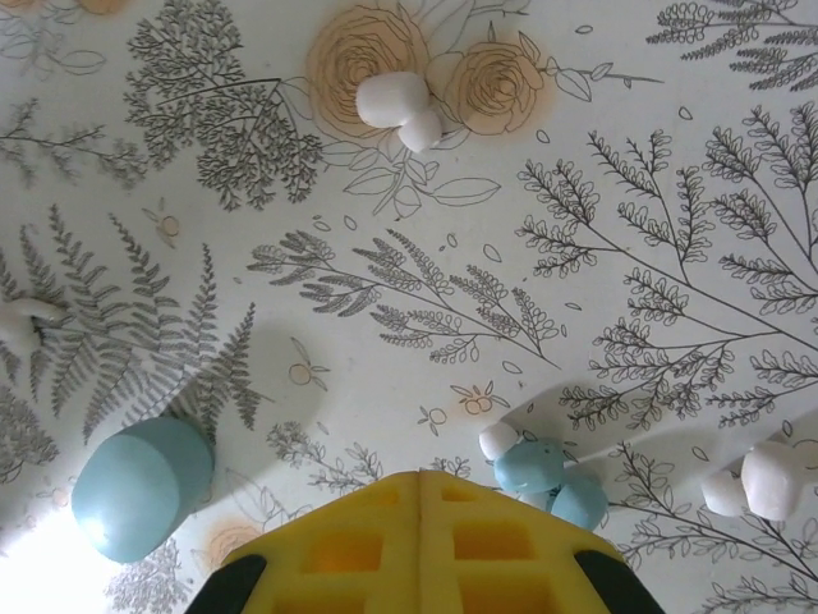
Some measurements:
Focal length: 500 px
**Let's figure out how wide the small white plastic earbud at x=499, y=438 is.**
1.2 centimetres

**How far from the camera would you say the small white plastic earbud at x=499, y=438 is?
A: 15.8 centimetres
B: 10.9 centimetres**
A

